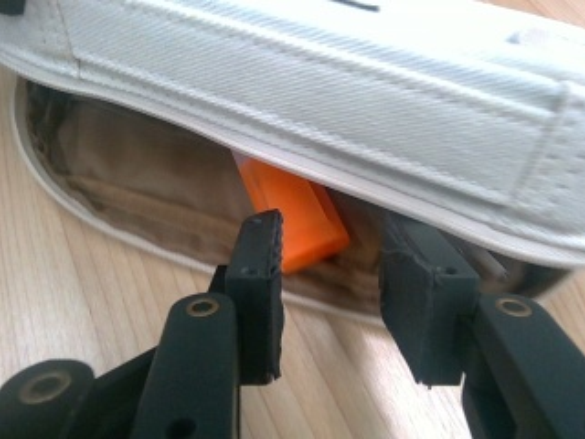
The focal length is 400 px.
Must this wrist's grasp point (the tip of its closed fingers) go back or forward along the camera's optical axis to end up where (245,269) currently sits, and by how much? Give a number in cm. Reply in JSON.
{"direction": "back", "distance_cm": 3.6}

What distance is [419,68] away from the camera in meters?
0.09

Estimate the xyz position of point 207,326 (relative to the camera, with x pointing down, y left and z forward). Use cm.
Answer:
(1.8, 1.4, 6.5)

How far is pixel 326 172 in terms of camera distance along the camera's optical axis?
0.368 feet

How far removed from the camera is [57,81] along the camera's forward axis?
0.12 metres

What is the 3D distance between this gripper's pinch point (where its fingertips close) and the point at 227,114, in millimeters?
47

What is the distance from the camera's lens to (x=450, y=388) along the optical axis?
128mm

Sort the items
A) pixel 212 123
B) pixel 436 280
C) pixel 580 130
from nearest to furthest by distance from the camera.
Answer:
pixel 436 280 → pixel 580 130 → pixel 212 123

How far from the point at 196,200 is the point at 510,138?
0.11 metres

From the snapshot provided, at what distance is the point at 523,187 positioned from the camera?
0.10m

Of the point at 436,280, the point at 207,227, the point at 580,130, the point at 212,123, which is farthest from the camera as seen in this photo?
the point at 207,227

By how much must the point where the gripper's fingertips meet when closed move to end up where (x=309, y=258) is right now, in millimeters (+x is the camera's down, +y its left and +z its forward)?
(7, 4, 22)

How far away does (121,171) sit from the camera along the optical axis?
159 mm

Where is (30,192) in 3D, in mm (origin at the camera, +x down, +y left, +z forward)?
(-11, 108, 163)

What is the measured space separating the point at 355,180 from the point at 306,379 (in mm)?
70

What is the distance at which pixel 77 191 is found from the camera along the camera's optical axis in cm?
15.2

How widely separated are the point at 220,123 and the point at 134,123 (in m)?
0.07

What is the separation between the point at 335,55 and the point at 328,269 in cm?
7.5

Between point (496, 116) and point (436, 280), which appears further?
point (496, 116)

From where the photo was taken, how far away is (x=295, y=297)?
0.465 feet

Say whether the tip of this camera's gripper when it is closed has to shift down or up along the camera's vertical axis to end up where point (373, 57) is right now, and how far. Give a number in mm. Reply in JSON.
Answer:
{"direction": "up", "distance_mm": 46}

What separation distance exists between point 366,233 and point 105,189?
4.00 inches

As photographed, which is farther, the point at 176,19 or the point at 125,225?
the point at 125,225

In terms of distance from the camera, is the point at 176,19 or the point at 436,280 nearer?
the point at 436,280

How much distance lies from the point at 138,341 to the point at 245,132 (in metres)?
0.08

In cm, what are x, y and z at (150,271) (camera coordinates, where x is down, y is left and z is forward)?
(1.9, 5.2, 14.8)

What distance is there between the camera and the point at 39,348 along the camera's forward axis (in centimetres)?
13.7
